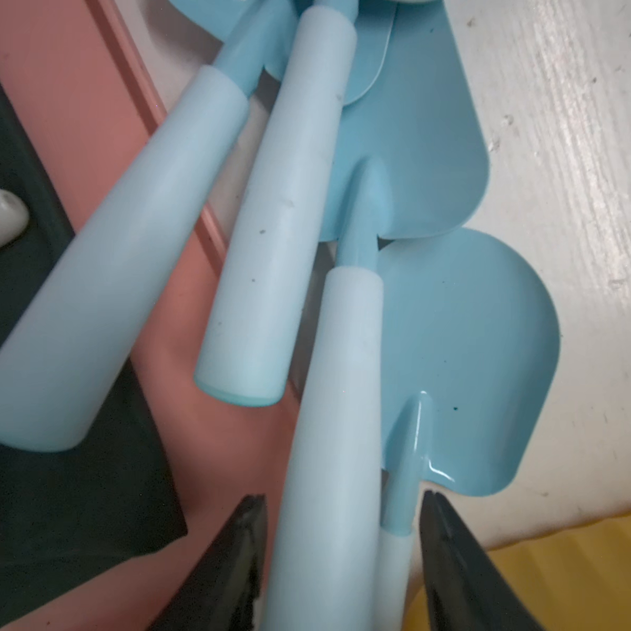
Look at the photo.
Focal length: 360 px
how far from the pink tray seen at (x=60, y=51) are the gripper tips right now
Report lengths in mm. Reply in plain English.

Straight-line range from the fingertips to the pink tray: 166 mm.

